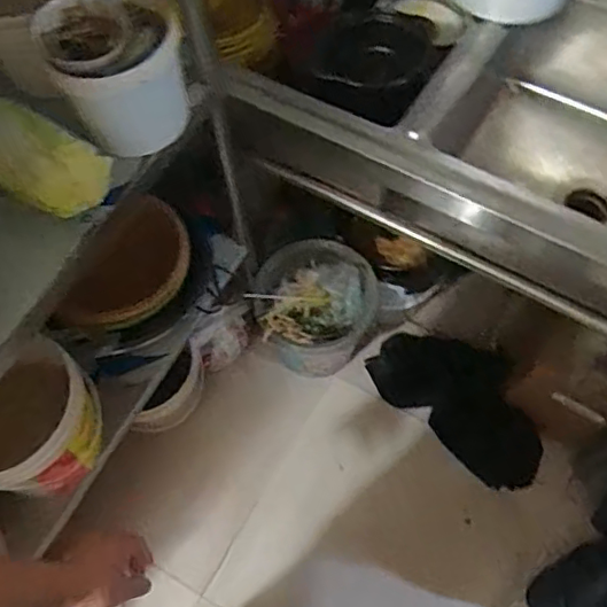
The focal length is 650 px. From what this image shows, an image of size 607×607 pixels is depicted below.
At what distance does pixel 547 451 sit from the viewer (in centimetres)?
148.4

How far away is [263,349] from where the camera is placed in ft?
5.378

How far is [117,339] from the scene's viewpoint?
1.139 m

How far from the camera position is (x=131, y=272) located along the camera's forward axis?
45.54 inches

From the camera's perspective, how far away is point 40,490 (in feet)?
3.370

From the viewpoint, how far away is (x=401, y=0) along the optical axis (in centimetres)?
126.0

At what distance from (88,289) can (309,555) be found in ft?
2.685

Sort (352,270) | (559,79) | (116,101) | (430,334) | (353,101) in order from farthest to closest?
(430,334), (352,270), (559,79), (353,101), (116,101)

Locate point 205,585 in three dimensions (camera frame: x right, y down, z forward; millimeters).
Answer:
(-222, 641, 1436)

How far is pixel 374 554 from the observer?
1503mm

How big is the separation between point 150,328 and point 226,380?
1.632ft

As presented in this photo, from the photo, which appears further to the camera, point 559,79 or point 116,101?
point 559,79

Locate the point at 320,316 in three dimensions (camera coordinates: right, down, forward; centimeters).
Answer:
(3.8, 3.1, 149.1)

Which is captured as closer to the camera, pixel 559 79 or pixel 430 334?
pixel 559 79

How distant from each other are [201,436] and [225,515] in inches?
7.81

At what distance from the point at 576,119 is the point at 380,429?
818mm

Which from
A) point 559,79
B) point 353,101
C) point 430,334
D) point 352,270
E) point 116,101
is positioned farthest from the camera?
point 430,334

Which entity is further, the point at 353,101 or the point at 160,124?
the point at 353,101

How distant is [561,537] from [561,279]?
649mm

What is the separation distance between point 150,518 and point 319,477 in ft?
1.351

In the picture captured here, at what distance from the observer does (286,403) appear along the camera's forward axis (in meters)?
1.634

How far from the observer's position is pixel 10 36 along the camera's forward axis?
0.826 m

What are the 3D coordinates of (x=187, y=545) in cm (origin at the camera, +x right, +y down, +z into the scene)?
(-26.9, 56.1, 146.9)
